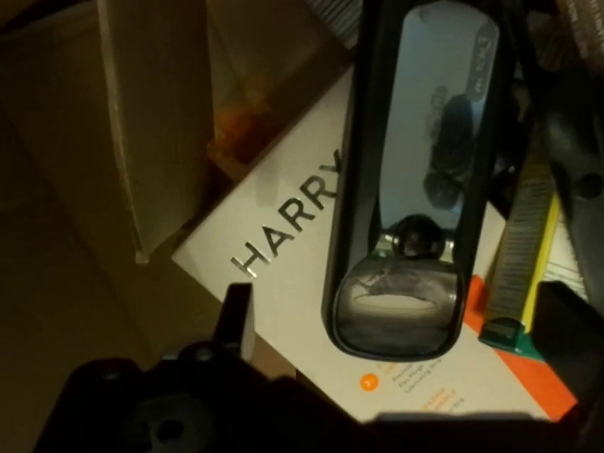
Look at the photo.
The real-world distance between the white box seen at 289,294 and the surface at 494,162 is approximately 9.4 cm.
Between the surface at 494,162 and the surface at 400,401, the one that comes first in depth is the surface at 494,162.
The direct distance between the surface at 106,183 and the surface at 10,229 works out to 4.6 cm.
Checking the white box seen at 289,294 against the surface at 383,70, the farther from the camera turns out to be the white box seen at 289,294.
